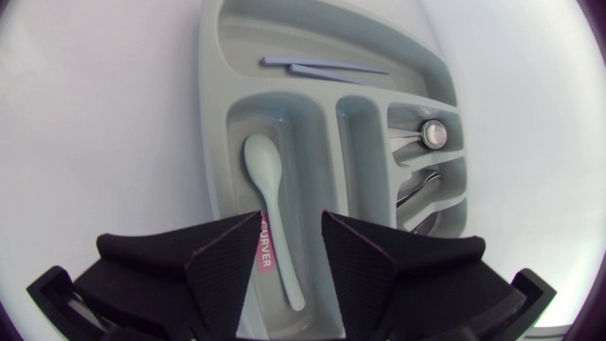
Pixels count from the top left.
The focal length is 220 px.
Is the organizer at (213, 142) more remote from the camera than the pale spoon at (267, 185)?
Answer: no
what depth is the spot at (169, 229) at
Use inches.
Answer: 4.3
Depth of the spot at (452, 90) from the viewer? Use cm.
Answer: 26.1
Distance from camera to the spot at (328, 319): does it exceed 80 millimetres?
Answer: yes
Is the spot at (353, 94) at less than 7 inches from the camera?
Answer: yes
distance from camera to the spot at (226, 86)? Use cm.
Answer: 10.1
